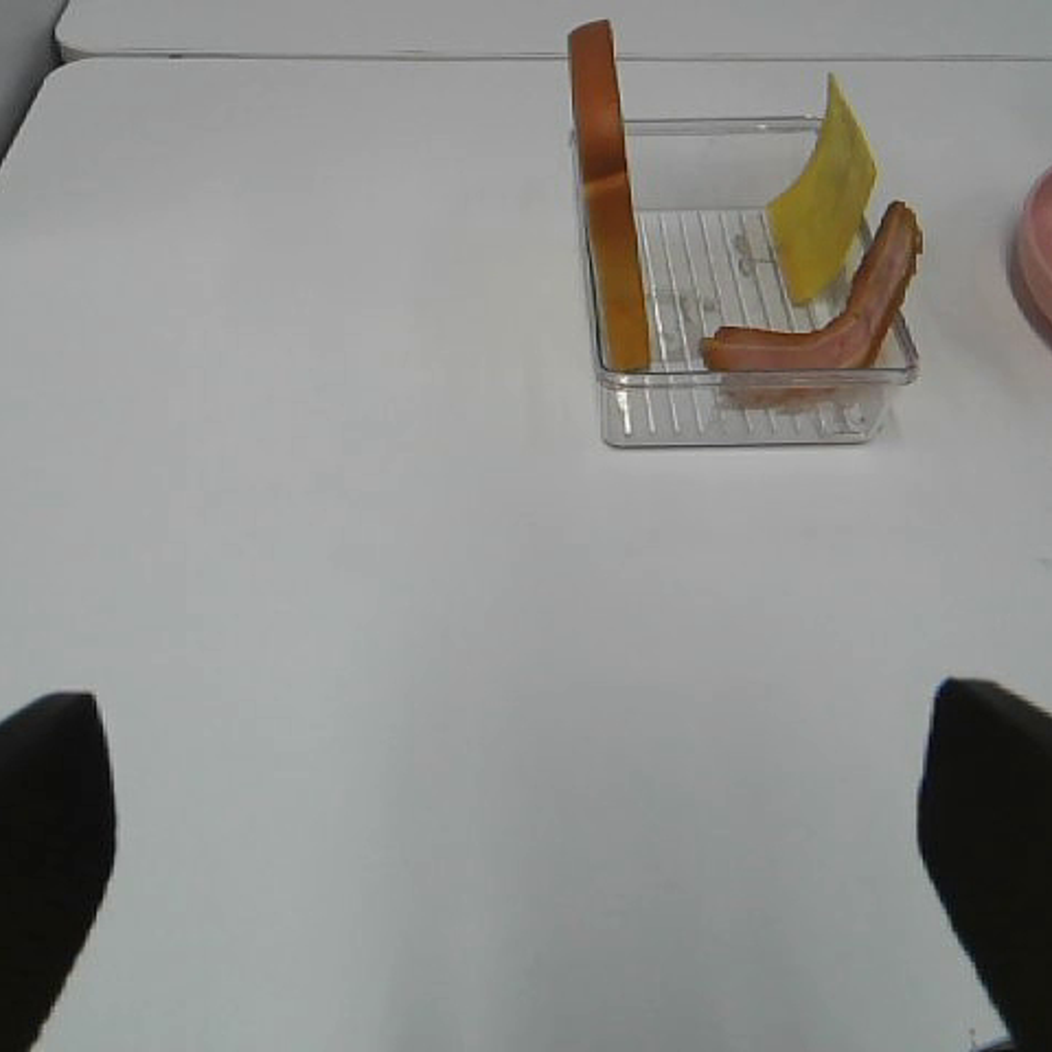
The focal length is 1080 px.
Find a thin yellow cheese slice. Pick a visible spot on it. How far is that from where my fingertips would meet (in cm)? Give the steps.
Where the fingertips would meet: pixel (514, 762), depth ≈ 12.1 cm
Thin yellow cheese slice: pixel (814, 218), depth ≈ 54.8 cm
Ahead = object depth − fingertip depth = 54.8 − 12.1 = 42.7 cm
Right of the fingertips ≈ 15.1 cm
Down from the fingertips ≈ -16.3 cm
Distance = √(ahead² + right² + down²) = √(42.7² + 15.1² + (-16.3)²) = 48.1 cm
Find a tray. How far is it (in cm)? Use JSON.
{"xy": [706, 176], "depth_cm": 58.2}
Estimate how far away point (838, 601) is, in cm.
43.0
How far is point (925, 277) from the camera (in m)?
0.561
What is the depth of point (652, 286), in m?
0.555
